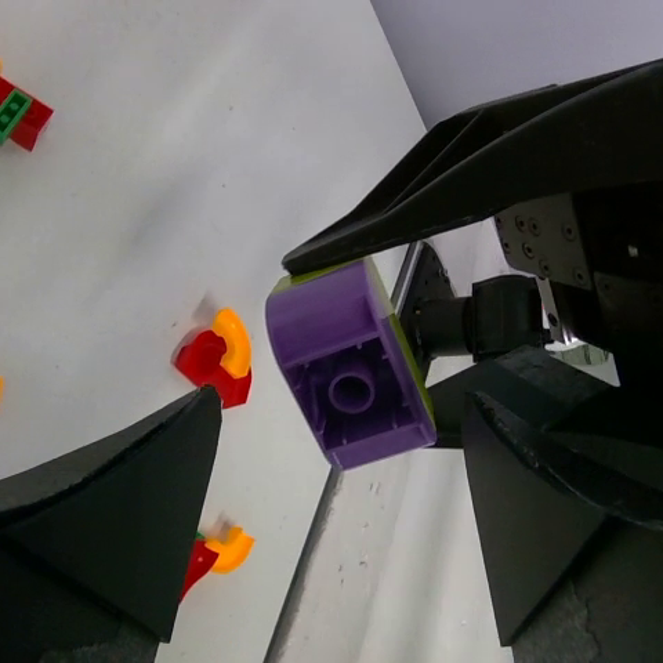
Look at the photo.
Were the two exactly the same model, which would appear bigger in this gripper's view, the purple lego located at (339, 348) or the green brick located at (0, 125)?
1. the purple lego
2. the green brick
1.
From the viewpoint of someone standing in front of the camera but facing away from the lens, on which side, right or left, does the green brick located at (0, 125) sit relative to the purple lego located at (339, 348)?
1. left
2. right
1.
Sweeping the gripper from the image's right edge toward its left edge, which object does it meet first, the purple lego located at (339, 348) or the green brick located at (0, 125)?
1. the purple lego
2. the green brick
1.
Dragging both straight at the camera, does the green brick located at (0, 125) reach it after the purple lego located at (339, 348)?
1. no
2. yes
2.
